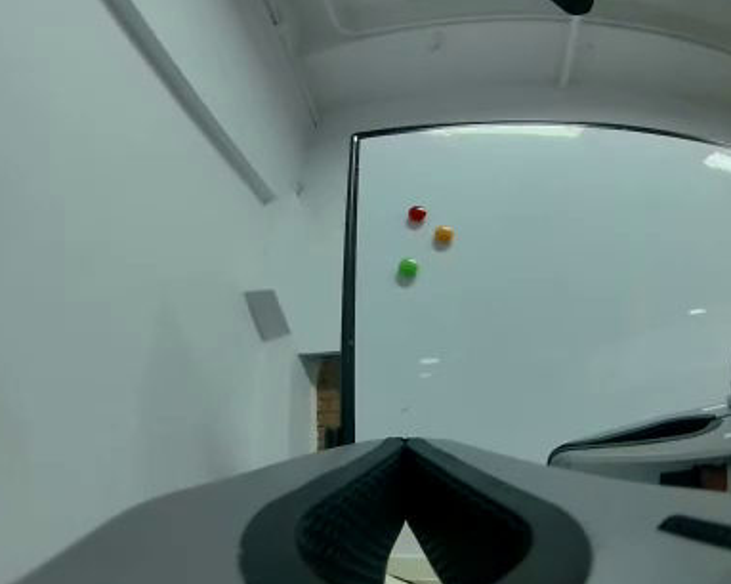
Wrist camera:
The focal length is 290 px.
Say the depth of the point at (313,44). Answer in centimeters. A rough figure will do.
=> Roughly 144 centimeters
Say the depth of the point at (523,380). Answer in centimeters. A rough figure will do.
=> Roughly 32 centimeters
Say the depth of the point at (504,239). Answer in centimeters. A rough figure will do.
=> Roughly 41 centimeters
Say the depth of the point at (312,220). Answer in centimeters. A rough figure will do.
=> Roughly 146 centimeters
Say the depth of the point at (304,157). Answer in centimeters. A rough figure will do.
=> Roughly 166 centimeters
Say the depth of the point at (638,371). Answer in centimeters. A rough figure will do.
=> Roughly 28 centimeters
